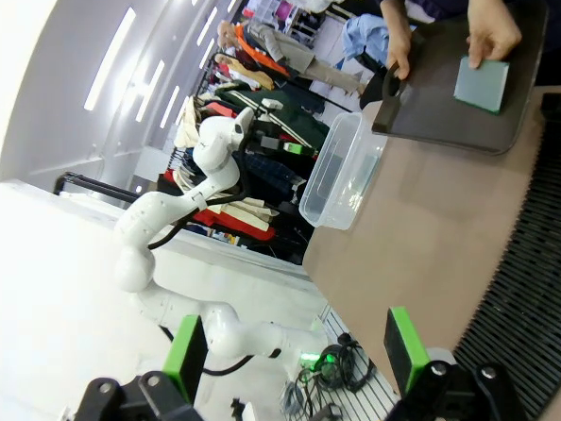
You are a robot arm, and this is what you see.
(1) What's the extra depth of the spot at pixel (255, 25) beyond the spot at pixel (30, 402) (m)? Leave out the unit.
Solution: 1.07
(2) The spot at pixel (105, 25) vs the spot at pixel (87, 251), which is nearer the lens?
Solution: spot at pixel (87, 251)
(3) How much distance separates the camera from the spot at pixel (519, 342) (m)? Leave out the unit.
Solution: 0.33
